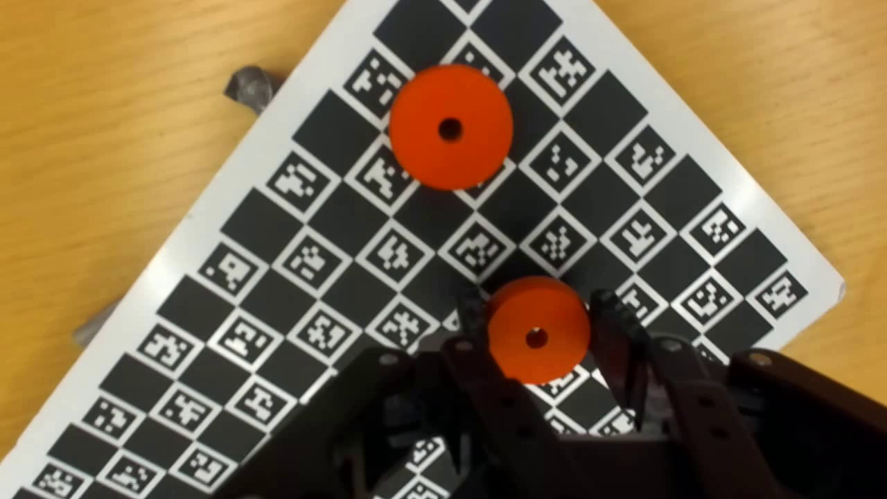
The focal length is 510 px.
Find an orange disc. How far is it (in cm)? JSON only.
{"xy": [429, 128], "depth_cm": 14.8}
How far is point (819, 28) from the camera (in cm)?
16.6
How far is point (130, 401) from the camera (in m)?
0.189
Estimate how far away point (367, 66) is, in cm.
15.1
